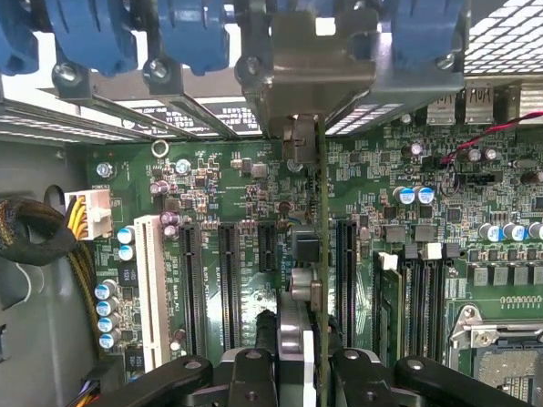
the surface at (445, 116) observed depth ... 17 centimetres.
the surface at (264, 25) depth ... 7 centimetres.
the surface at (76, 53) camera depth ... 7 centimetres.
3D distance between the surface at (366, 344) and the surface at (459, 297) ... 6 centimetres.
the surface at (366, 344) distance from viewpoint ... 19 centimetres.
